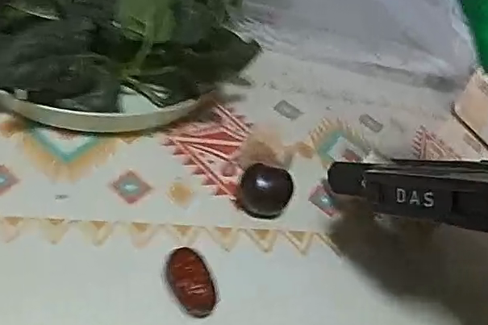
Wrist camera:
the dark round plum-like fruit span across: 3 cm
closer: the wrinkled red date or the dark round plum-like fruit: The wrinkled red date
